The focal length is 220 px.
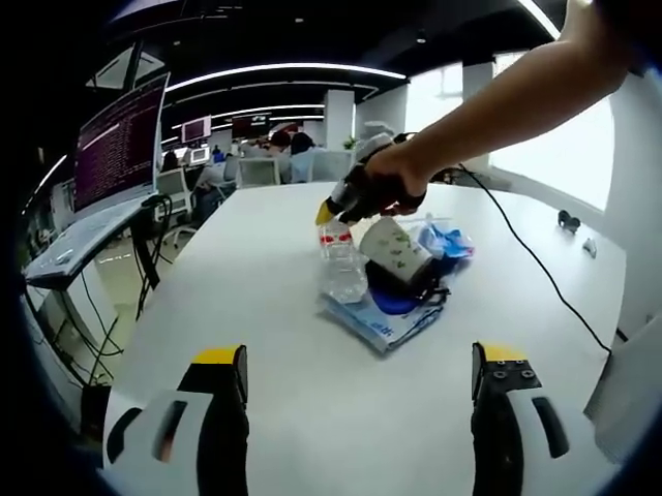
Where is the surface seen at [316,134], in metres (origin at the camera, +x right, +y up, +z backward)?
(-1.035, 3.454, -5.552)

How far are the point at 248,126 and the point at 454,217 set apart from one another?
324.7 centimetres

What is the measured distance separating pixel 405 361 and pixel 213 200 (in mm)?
2806

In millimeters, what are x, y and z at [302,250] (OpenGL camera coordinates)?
(-93, 9, -404)

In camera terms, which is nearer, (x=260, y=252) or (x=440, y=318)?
(x=440, y=318)

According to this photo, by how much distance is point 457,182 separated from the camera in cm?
267.4

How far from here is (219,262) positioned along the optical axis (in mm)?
350

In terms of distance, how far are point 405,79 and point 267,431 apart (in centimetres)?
530.5

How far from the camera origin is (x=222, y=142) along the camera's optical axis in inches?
186.21

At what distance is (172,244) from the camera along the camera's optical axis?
2.033 m

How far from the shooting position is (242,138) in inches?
104.85

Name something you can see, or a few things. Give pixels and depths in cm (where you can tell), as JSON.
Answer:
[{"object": "blue-and-white packet", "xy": [378, 322], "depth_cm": 24.1}, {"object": "clear plastic bottle", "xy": [341, 264]}, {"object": "black cable", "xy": [531, 252]}, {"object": "monitor", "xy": [119, 145]}, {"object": "patterned paper cup", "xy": [396, 248], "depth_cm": 27.0}]

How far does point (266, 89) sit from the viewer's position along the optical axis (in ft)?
13.316

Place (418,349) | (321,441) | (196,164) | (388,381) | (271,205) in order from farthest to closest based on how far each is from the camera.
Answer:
(196,164) → (271,205) → (418,349) → (388,381) → (321,441)

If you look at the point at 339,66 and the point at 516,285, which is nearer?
the point at 516,285

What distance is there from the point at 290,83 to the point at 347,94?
1612mm

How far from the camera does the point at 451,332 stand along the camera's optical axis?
0.233 metres

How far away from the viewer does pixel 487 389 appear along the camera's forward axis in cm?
6.0
